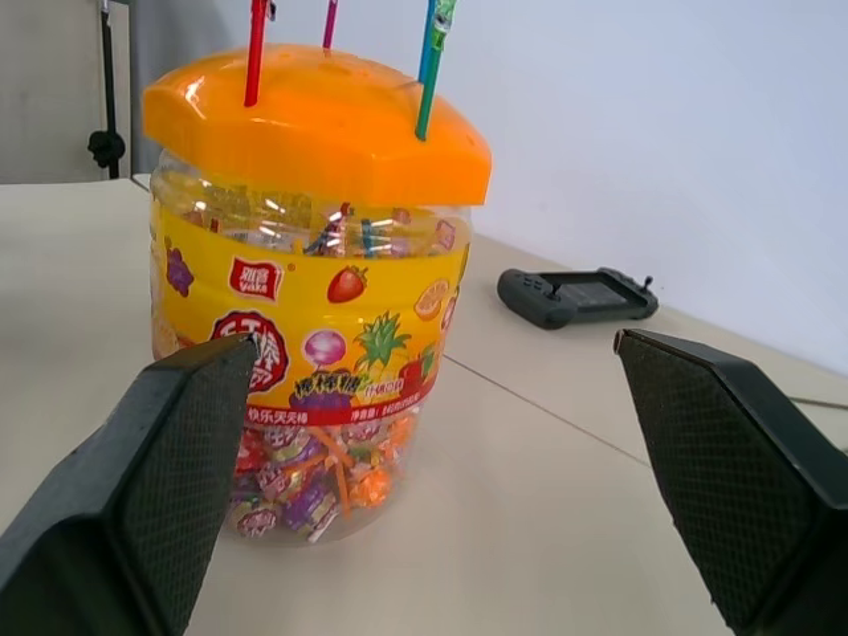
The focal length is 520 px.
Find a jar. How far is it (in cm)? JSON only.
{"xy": [310, 228], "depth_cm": 14.6}
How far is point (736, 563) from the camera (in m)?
0.066
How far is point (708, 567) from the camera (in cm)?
7.2
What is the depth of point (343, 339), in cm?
16.2
